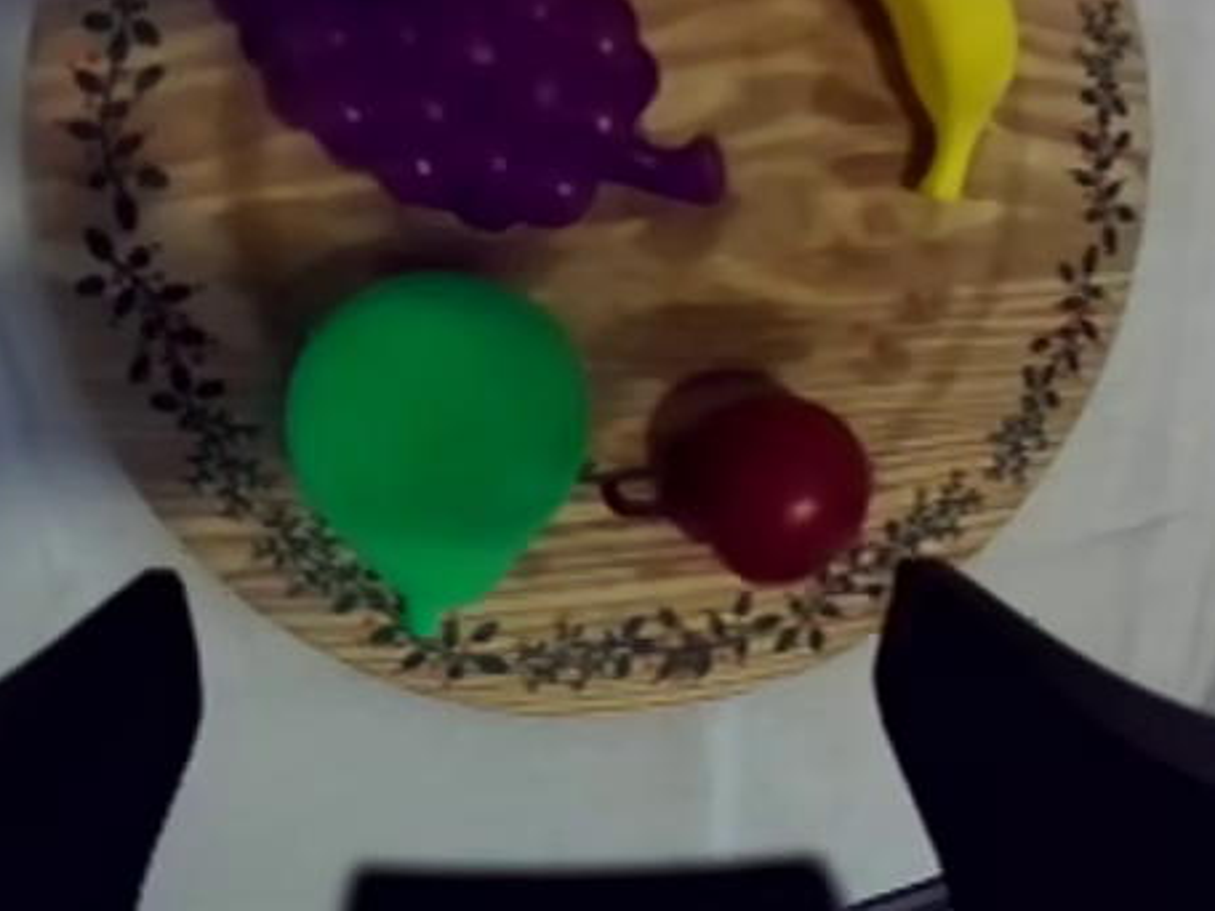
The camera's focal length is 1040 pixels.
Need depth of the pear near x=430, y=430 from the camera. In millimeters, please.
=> 228 millimeters
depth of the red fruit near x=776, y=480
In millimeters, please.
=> 261 millimeters
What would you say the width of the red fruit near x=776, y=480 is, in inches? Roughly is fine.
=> 2 inches
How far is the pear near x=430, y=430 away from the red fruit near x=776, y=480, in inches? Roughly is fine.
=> 4 inches
